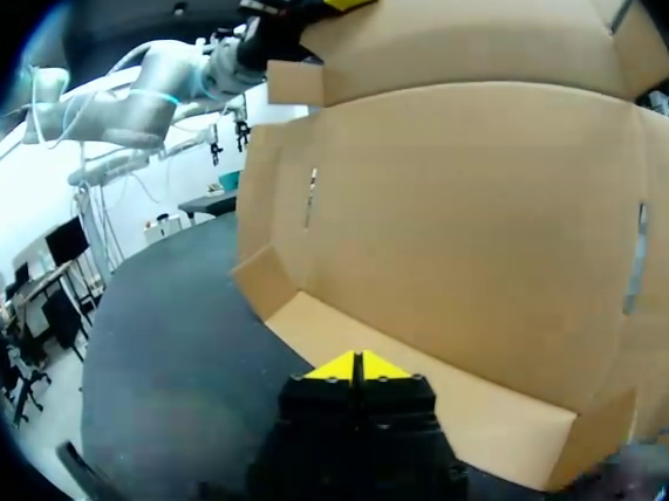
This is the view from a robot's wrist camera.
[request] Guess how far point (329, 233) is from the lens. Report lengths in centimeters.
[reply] I'd say 16.0 cm.
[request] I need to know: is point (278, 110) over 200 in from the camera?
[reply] Nope
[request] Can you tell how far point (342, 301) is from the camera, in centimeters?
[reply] 15.8 cm, roughly.
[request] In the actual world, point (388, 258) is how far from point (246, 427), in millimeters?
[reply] Around 113 mm.
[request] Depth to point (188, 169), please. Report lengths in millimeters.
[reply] It's 2414 mm away.
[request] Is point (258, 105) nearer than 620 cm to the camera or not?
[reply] Yep
